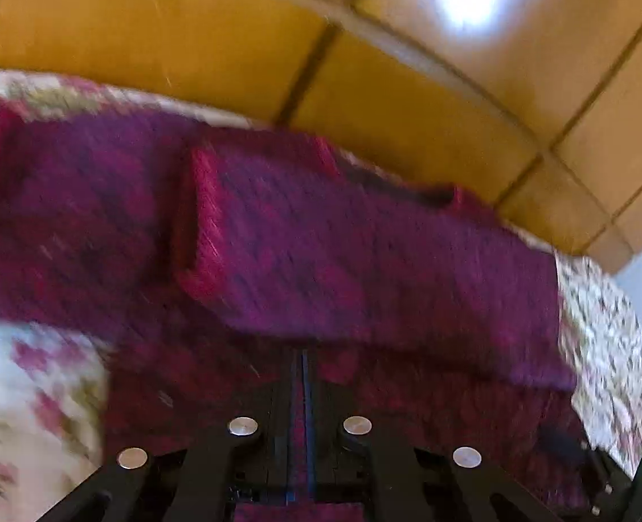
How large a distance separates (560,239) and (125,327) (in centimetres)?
87.3

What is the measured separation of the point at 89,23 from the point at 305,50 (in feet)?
0.800

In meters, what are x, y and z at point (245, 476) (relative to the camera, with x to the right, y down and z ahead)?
(-0.015, 0.044, 0.061)

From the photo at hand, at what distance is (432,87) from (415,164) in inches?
4.87

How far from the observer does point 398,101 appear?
399 mm

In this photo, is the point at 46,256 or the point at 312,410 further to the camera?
the point at 46,256

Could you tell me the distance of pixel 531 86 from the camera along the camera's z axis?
39.1 centimetres

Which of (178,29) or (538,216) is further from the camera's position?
(538,216)

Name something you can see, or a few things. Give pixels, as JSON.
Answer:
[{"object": "garment", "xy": [356, 255]}]

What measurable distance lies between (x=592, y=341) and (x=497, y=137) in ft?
1.298

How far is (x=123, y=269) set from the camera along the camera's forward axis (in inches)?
6.18

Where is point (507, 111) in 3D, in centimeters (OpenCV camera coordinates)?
(27.4, -21.6, 42.3)

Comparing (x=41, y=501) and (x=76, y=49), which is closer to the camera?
(x=41, y=501)

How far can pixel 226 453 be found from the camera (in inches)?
2.42

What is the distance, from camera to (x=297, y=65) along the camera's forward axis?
13.66 inches

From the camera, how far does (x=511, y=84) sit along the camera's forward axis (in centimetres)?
38.8

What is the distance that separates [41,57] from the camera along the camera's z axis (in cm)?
25.0

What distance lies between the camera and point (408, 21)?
1.040 ft
